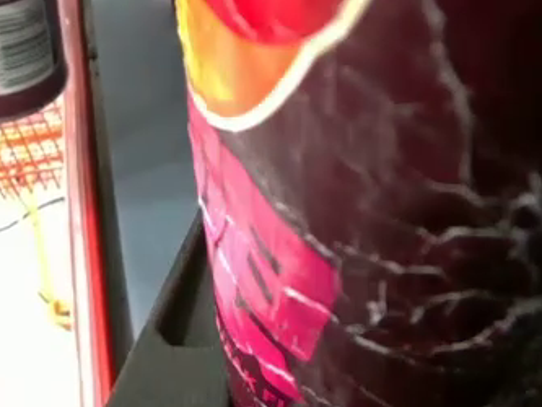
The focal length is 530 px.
I'd like the distance from the camera to the surface at (x=166, y=170). Tell me briefly.

Looks like 24.8 cm.

Find the distance between the surface at (x=126, y=17) and the camera. Tell me briefly.

Looks like 33.6 cm.

Which one is closer up, the surface at (x=139, y=246) or the surface at (x=166, y=13)? Answer in a sentence.

That would be the surface at (x=139, y=246).

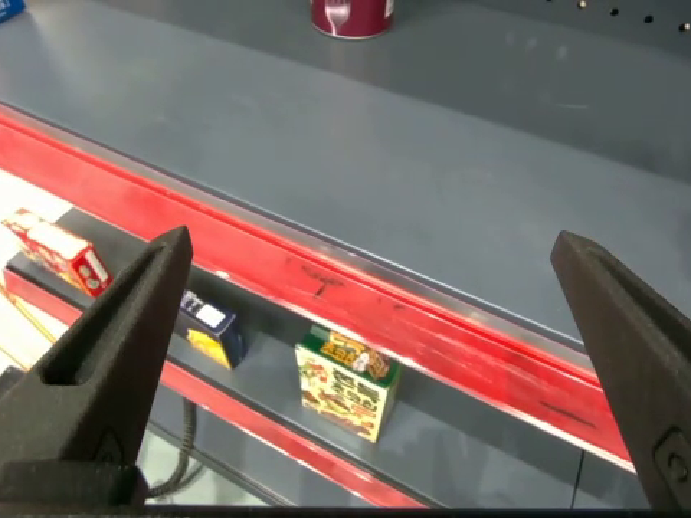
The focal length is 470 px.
I'd like the distance from the camera to the surface at (x=301, y=389). Tell me briefly.

Looks like 61.8 cm.

Find the distance between the surface at (x=567, y=403) and the camera. Tell me briefly.

Looks like 22.2 cm.

Which one is closer up, the surface at (x=665, y=423) or the surface at (x=508, y=307)? Answer in a sentence.

That would be the surface at (x=665, y=423).

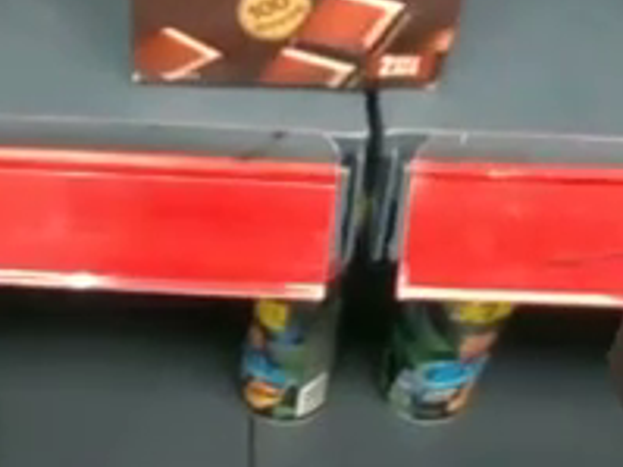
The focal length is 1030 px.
I'd like the distance from the camera to the surface at (x=264, y=4). Tell me briefly.

Looks like 28.2 cm.

Find the distance between the surface at (x=139, y=415) and the camera. Tell me briefly.

Looks like 68.2 cm.

Which one is closer up, the surface at (x=26, y=308) or the surface at (x=493, y=70)? Answer in a sentence.

That would be the surface at (x=493, y=70).

